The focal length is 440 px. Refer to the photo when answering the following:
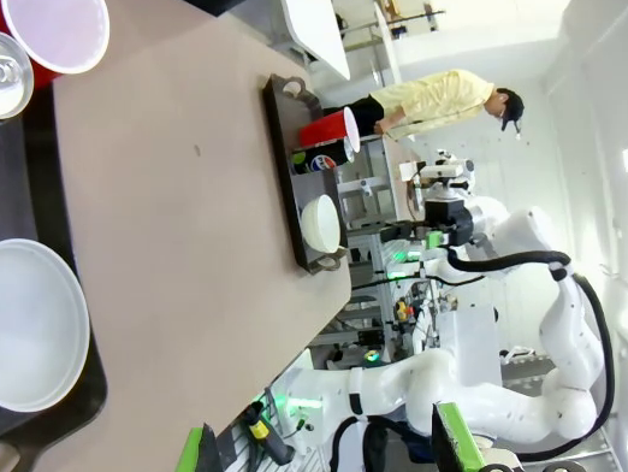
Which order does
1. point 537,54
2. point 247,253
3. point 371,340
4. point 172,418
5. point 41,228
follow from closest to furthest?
point 41,228 < point 172,418 < point 247,253 < point 371,340 < point 537,54

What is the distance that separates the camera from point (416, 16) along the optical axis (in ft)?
12.975

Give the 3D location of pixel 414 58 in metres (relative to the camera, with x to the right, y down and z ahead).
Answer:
(1.000, -1.762, 4.018)

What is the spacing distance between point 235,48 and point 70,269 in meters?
0.594

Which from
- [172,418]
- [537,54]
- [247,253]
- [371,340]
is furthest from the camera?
[537,54]

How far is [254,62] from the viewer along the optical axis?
2.736ft

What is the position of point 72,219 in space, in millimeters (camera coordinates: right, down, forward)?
(-231, -18, 375)

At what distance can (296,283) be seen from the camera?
0.859m

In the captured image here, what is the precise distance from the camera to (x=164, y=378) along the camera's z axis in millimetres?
467

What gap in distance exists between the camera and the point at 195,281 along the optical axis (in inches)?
21.85

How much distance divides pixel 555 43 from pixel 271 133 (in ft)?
14.066

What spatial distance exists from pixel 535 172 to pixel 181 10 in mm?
4560

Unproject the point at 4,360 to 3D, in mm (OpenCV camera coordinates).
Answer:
(-225, 88, 252)

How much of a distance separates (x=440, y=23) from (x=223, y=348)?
4323 millimetres

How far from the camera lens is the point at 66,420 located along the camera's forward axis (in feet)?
0.990

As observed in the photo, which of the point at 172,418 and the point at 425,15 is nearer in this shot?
the point at 172,418

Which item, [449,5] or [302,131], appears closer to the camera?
[302,131]

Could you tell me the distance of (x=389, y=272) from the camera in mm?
2355

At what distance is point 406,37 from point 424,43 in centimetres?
19.0

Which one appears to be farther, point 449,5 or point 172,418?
point 449,5

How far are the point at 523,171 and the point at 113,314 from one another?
15.476ft

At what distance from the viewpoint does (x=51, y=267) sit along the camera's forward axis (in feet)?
0.946

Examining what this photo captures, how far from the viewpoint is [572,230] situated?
4273 mm
